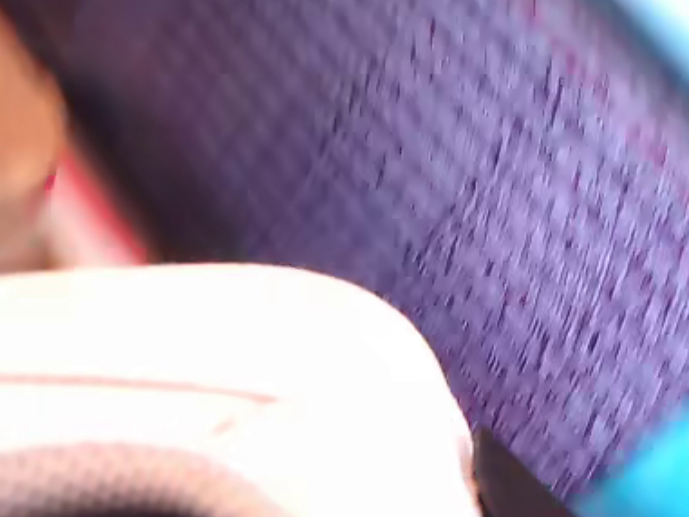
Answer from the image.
Which has the lower depth value, the spot at pixel 132,261 or the spot at pixel 411,225? the spot at pixel 411,225
camera distance: the spot at pixel 386,172 less than the spot at pixel 653,111? Write 1 for yes and 0 for no. 0
Can you tell if the spot at pixel 35,120 is closer to the camera than the spot at pixel 670,174? Write 1 for yes and 0 for no. 0
Tell me the distance from the viewpoint to the spot at pixel 283,78. In cm, please. roughly 37.9 cm
Measure the straight-line distance from the spot at pixel 386,172 to the spot at pixel 411,225. In cm, please. roughly 2.5 cm
how far is it the spot at pixel 132,261 to the spot at pixel 670,174
In cm, please. roughly 28.4 cm
